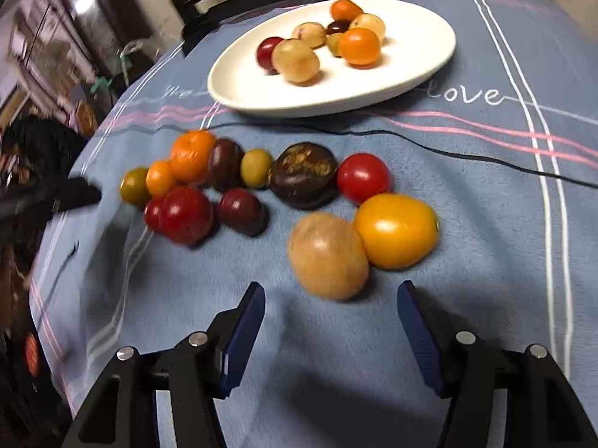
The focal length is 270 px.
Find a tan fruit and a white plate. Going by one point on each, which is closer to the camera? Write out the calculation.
Tan fruit: at (327, 257), depth: about 11.0 cm
White plate: at (420, 40), depth: about 21.4 cm
Depths: 11.0 < 21.4
Closer: tan fruit
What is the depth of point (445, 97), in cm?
18.3
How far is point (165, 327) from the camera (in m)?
0.147
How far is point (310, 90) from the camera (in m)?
0.216
